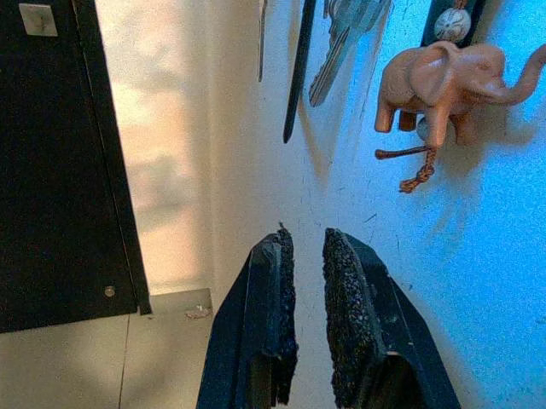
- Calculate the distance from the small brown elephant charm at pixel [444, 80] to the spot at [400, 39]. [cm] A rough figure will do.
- 5 centimetres.
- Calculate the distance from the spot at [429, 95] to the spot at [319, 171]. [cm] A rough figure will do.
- 11 centimetres.
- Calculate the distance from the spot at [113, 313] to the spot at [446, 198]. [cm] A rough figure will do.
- 102 centimetres.
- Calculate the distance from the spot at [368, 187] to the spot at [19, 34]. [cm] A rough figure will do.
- 76 centimetres.
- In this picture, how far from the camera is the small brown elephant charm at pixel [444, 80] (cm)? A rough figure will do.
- 8 centimetres.
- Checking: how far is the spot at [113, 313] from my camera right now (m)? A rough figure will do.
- 0.94 metres.
